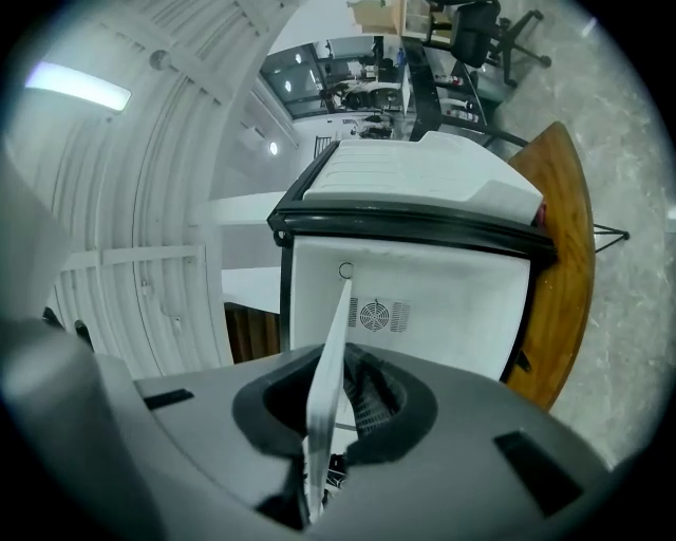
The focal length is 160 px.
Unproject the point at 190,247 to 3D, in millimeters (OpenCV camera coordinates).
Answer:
(-1480, -227, 1269)

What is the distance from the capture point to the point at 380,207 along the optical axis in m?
0.189

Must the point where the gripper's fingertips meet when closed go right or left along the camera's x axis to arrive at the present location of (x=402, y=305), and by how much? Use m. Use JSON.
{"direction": "right", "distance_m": 0.202}

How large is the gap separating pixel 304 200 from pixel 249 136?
6886 mm

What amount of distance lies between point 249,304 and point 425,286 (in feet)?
5.796

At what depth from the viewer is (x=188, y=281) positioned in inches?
56.73

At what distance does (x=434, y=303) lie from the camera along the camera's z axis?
429mm

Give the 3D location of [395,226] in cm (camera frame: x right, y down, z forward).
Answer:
(7.5, -5.6, 19.6)

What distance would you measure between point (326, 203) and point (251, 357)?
2961 millimetres

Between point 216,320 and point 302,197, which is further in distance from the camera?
point 216,320

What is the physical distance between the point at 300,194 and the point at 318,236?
7.2 cm

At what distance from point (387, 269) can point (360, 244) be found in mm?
221

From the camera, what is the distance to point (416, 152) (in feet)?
1.102

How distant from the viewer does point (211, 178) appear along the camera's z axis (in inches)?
50.91

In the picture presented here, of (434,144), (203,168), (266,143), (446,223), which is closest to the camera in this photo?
(446,223)

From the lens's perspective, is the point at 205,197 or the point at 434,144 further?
the point at 205,197

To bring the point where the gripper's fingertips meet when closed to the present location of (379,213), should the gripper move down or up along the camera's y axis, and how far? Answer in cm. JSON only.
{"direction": "up", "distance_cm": 12.4}

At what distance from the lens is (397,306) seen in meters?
0.450

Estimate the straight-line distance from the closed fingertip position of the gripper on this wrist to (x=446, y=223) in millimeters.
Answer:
202

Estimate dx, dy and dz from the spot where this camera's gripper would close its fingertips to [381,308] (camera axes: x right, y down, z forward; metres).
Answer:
(0.140, 0.060, 0.351)

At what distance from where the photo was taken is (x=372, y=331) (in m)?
0.467

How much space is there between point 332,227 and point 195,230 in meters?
1.995

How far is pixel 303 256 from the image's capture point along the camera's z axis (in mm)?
269

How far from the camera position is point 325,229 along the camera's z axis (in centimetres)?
21.6

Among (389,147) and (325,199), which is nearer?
(325,199)

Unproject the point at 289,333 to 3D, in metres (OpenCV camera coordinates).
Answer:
(-0.087, 0.116, 0.275)

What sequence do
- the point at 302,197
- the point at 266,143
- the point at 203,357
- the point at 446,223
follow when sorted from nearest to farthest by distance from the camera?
1. the point at 446,223
2. the point at 302,197
3. the point at 203,357
4. the point at 266,143
